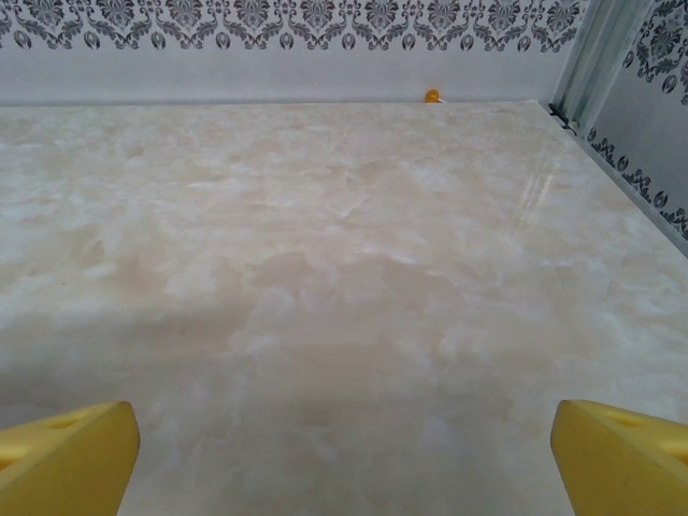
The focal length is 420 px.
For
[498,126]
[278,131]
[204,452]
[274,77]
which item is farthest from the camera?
[274,77]

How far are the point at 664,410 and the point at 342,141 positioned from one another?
0.28 m

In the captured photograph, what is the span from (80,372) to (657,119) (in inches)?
18.60

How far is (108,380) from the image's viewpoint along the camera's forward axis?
0.19 meters

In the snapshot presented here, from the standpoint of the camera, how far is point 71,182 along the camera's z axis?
298 millimetres

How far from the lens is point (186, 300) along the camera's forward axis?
8.88 inches

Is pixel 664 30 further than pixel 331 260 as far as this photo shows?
Yes

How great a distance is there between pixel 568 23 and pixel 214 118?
0.36 m

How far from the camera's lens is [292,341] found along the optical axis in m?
0.21

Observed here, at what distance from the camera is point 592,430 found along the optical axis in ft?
0.26

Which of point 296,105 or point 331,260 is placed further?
point 296,105

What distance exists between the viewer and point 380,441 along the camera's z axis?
0.18 m

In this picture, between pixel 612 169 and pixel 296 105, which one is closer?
pixel 296 105

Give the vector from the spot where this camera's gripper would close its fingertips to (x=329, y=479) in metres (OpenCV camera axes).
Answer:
(-0.006, 0.050, 0.071)

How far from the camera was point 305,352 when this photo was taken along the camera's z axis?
0.21 meters

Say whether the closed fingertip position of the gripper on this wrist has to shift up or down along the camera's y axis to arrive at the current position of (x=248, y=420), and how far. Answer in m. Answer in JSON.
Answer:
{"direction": "down", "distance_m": 0.032}

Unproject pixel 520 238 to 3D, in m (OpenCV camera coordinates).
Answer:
(0.114, -0.016, 0.273)

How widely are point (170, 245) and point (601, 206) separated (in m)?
0.29

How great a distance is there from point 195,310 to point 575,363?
0.637ft

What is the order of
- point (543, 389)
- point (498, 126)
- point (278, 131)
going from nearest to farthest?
point (543, 389) → point (278, 131) → point (498, 126)

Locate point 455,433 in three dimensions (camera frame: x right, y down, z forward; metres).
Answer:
(0.047, 0.073, 0.180)

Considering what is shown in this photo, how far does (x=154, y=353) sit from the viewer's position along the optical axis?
0.20 metres

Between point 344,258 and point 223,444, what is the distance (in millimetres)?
122

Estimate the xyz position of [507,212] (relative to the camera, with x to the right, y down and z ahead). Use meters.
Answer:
(0.113, -0.035, 0.292)

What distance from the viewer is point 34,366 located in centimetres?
19.4

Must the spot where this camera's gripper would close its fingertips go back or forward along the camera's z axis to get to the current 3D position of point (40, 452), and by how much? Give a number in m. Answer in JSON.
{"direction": "back", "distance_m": 0.026}

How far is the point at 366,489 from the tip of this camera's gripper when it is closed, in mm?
87
